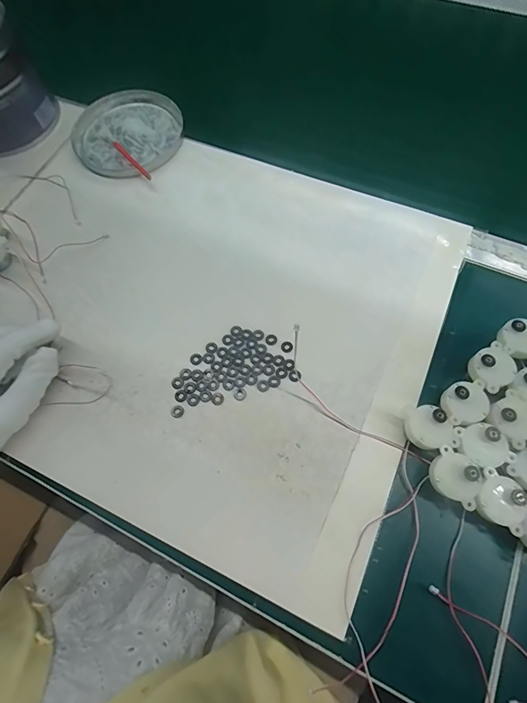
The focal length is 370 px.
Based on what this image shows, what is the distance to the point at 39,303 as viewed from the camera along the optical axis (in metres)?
0.340

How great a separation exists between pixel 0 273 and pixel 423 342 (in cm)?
41.7

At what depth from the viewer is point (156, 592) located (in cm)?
31.3

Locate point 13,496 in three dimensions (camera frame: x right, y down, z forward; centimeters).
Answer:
(-34.3, 20.0, 50.2)

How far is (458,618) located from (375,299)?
255mm

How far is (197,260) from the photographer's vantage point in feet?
1.201

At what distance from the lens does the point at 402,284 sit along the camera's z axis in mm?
357

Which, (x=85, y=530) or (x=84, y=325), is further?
(x=85, y=530)

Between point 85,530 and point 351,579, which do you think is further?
point 85,530

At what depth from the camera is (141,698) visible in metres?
0.221

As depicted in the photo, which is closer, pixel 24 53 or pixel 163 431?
pixel 163 431

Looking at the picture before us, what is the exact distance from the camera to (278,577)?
0.261 metres

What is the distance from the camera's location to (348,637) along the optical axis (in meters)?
0.248

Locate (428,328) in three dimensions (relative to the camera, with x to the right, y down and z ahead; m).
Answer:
(0.150, -0.021, 0.332)

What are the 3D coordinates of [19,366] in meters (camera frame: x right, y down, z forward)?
(-0.198, 0.012, 0.296)

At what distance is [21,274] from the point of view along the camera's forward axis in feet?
1.214

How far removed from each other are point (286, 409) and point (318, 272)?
0.481 feet

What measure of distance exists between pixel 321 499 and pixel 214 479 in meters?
0.084

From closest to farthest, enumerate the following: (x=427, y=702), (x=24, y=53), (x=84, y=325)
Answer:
1. (x=427, y=702)
2. (x=84, y=325)
3. (x=24, y=53)

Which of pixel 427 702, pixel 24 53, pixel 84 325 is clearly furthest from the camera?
pixel 24 53

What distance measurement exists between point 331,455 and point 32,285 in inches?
12.81

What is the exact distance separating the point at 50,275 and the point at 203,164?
0.661ft

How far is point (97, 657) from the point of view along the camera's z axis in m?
0.246
